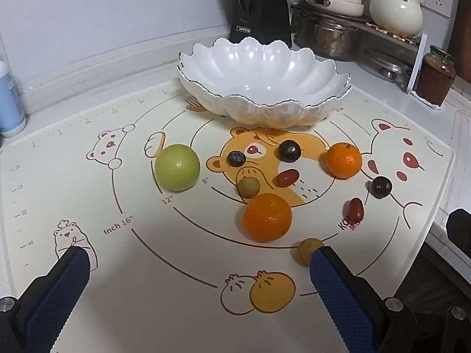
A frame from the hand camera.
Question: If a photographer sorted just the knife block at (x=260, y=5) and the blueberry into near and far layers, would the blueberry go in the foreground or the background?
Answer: The foreground

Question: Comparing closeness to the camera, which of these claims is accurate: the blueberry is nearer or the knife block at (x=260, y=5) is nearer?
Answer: The blueberry is nearer

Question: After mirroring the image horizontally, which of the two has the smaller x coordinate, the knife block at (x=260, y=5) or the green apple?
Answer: The knife block

